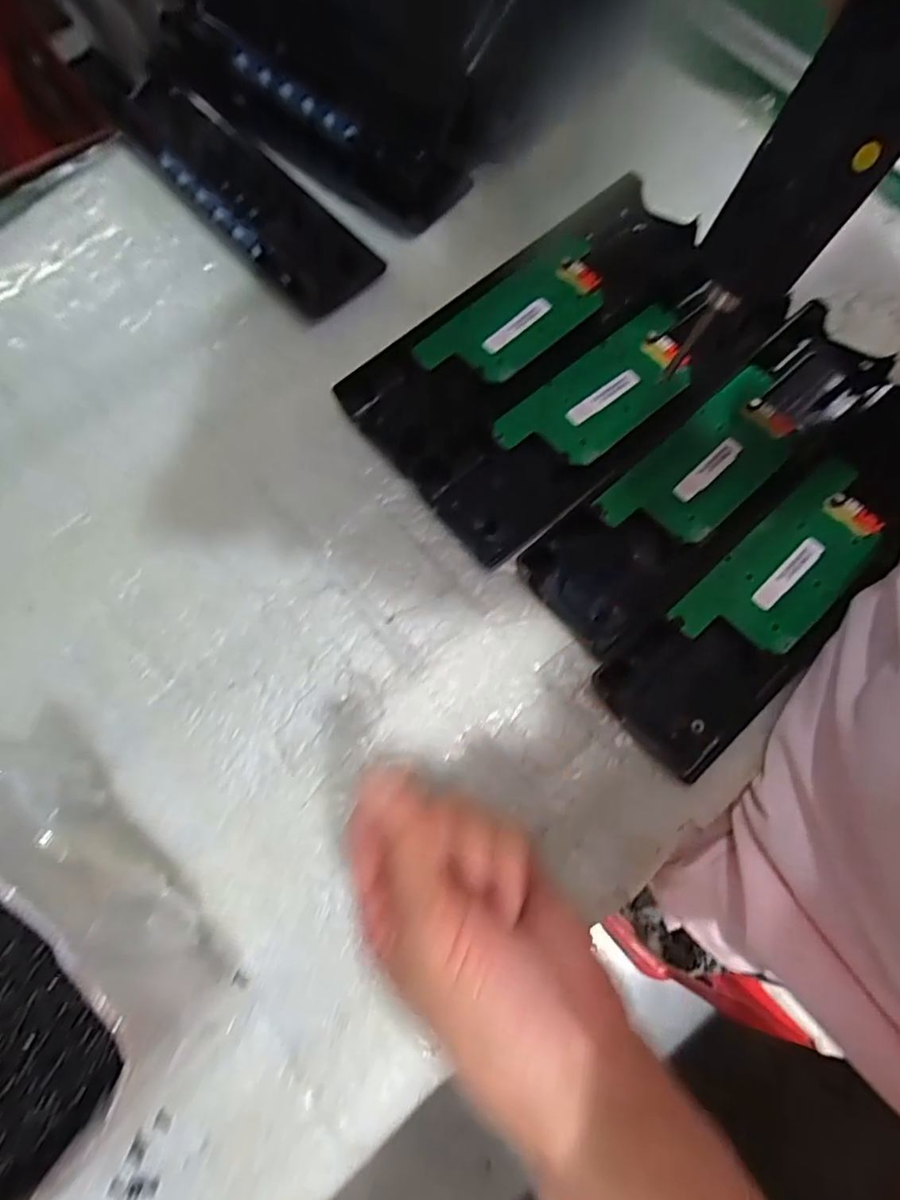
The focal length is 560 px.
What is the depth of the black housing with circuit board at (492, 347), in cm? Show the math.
Opposite edges: (394, 467), (696, 224)
Physical size: about 23.2 cm
Apparent size = sqrt((696 - 394)^2 + (467 - 224)^2) = 388 px
Depth = focal length * physical size / apparent size = 560 * 23.2 / 388 = 33.5 cm
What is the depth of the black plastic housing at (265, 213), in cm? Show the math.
Opposite edges: (126, 95), (353, 299)
Physical size: about 20.5 cm
Apparent size = sqrt((353 - 126)^2 + (299 - 95)^2) = 305 px
Depth = focal length * physical size / apparent size = 560 * 20.5 / 305 = 37.6 cm
